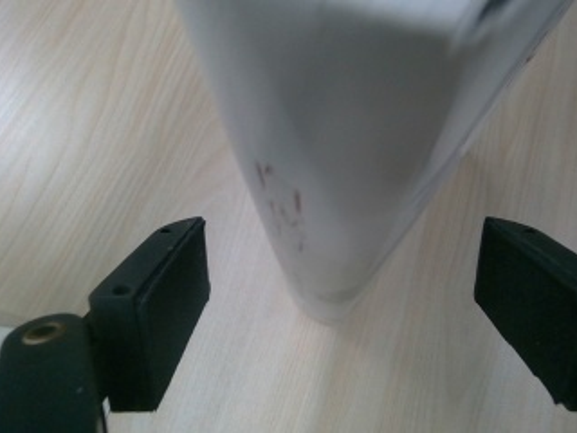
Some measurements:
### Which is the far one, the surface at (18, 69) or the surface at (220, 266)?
the surface at (18, 69)

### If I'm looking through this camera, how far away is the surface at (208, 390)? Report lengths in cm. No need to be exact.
22cm

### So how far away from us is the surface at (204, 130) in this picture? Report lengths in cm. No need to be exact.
28cm

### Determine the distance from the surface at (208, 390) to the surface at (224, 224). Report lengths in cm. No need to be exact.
10cm

